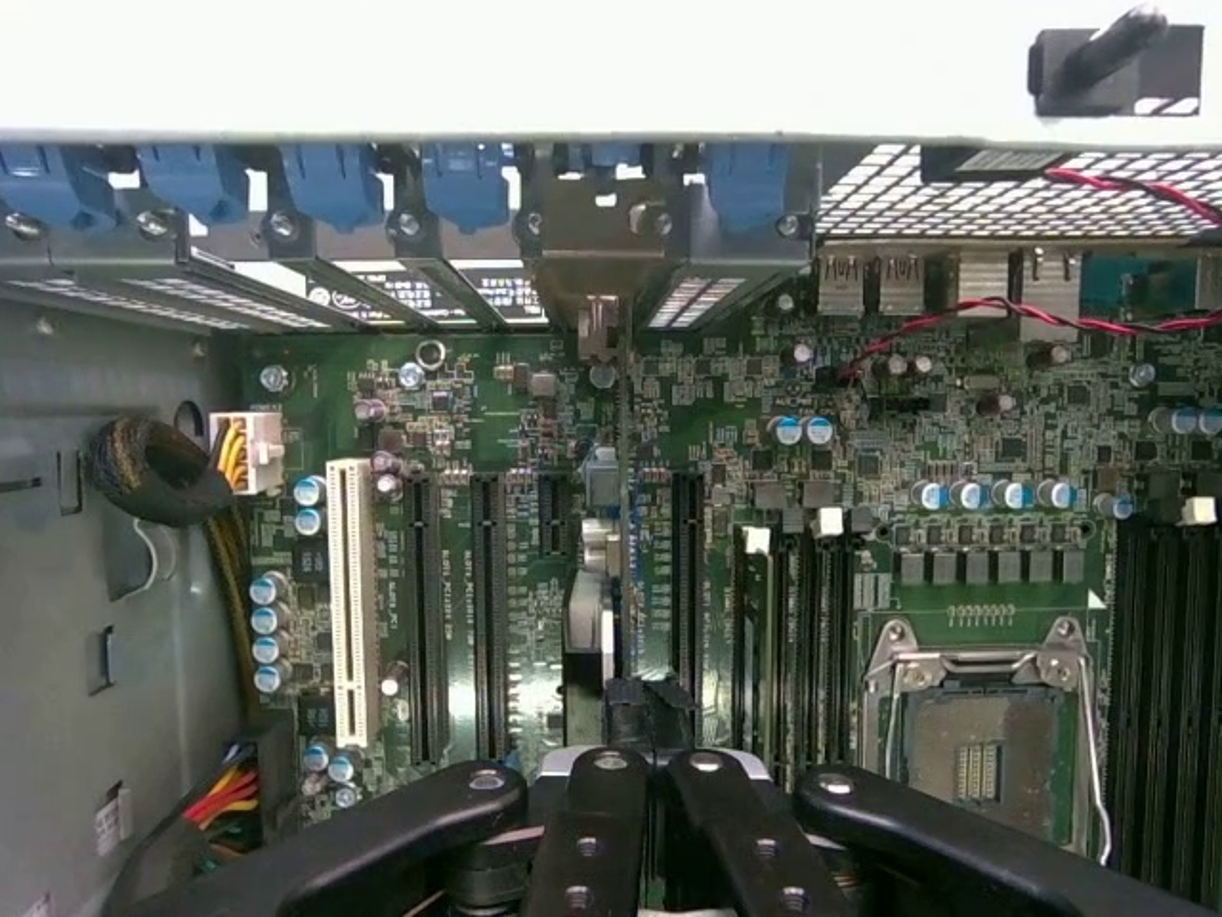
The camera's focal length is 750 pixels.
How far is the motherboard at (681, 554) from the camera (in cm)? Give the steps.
Physical span ~ 27.6 cm
Edge pixels: (253, 535), (1123, 575)
Span in pixels = sqrt((1123 - 253)**2 + (575 - 535)**2) = 871 px
Distance from the camera = focal length * physical span / span in pixels = 750 * 27.6 / 871 = 23.8 cm
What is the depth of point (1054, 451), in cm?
23.7
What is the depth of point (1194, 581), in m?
0.238
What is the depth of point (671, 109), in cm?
8.0
